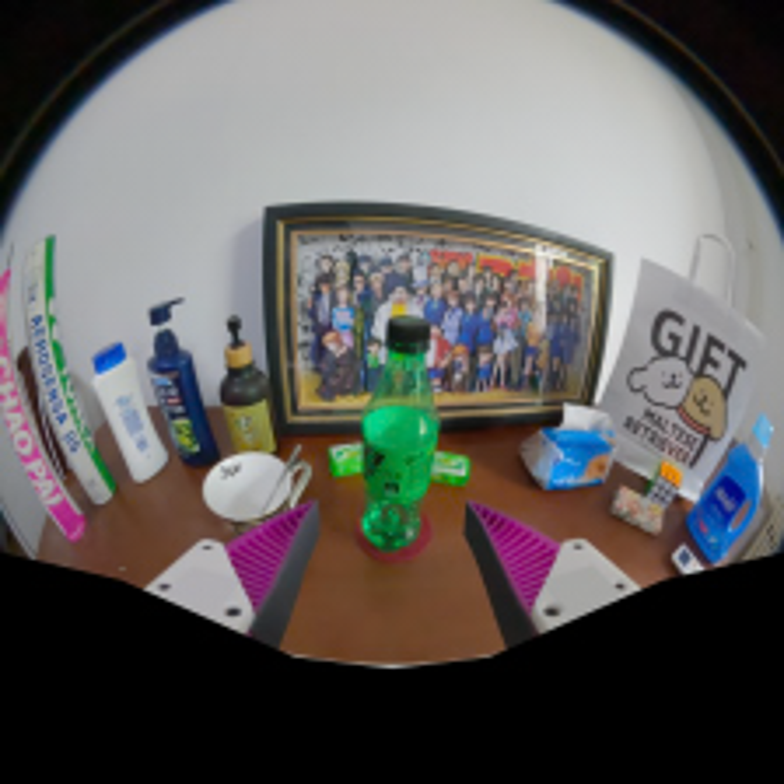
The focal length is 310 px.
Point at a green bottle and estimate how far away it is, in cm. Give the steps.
Location: (400, 425)
Edges: (365, 434), (435, 434)
Apparent span = 435 - 365 = 70 px
Real span ~ 5.3 cm
Depth = focal length * real span / apparent span = 310 * 5.3 / 70 = 23.5 cm
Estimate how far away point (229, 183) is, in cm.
35.4
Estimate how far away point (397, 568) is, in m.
0.293
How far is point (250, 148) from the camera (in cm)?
32.9
